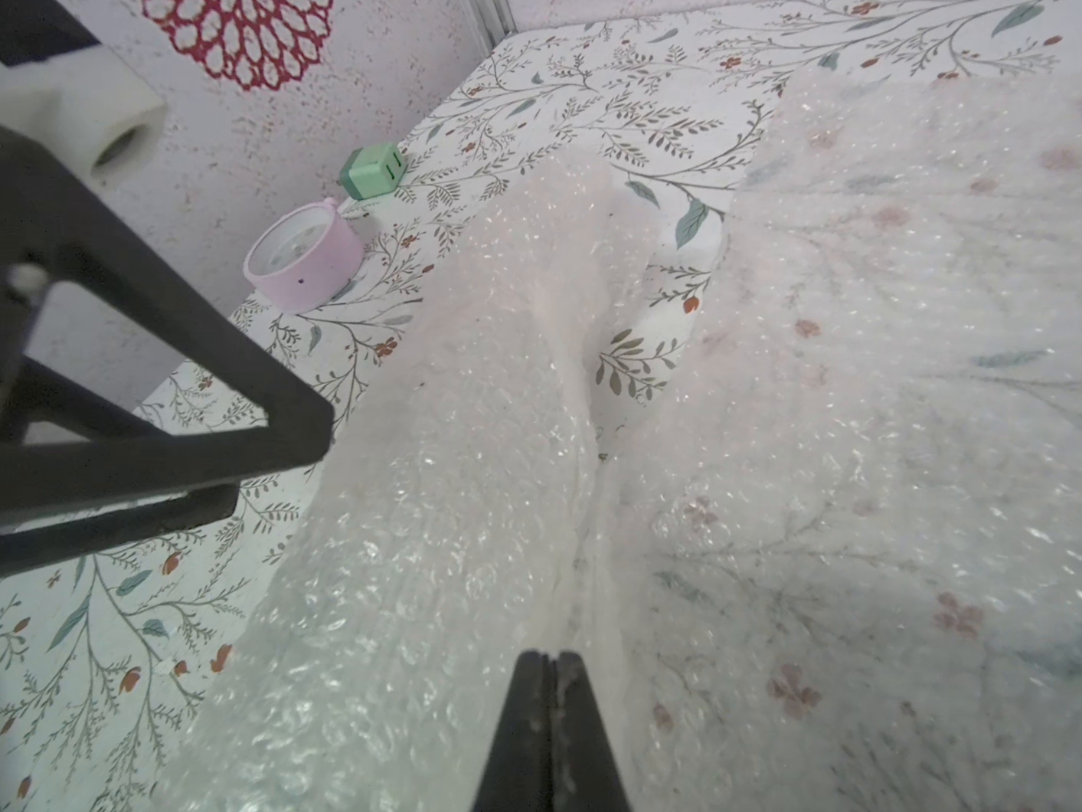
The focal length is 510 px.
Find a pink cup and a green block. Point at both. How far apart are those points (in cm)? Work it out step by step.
Pink cup: pixel (294, 247), depth ~ 40.4 cm
Green block: pixel (371, 174), depth ~ 45.0 cm
Difference in the image plane ~ 8.4 cm
Depth difference = 45.0 - 40.4 = 4.6 cm
Distance = sqrt(difference in the image plane**2 + depth difference**2) = sqrt(8.4**2 + 4.6**2) = 9.6 cm
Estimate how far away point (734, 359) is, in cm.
23.9
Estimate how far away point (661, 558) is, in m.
0.20
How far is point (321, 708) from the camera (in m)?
0.12
